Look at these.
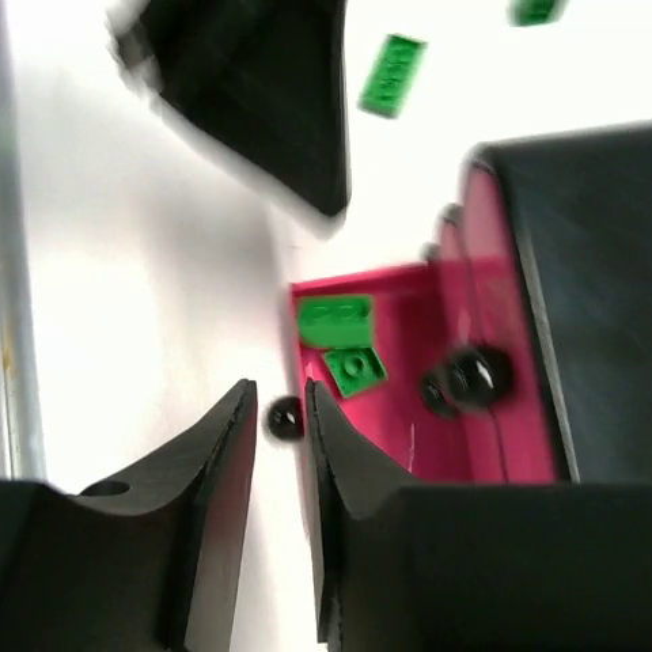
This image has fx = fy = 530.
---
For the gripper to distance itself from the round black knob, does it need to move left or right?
left

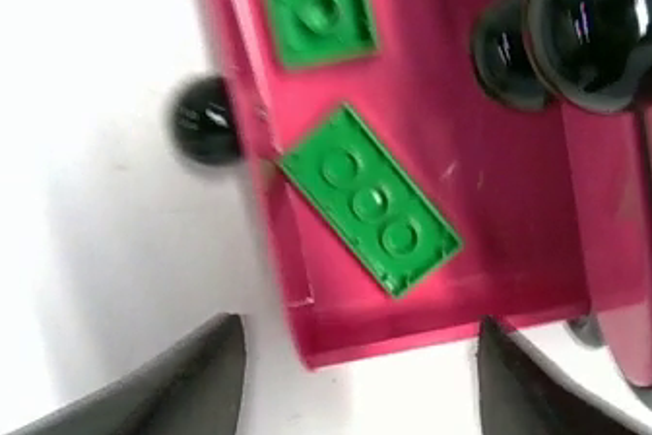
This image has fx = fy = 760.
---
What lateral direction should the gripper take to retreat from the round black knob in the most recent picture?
left

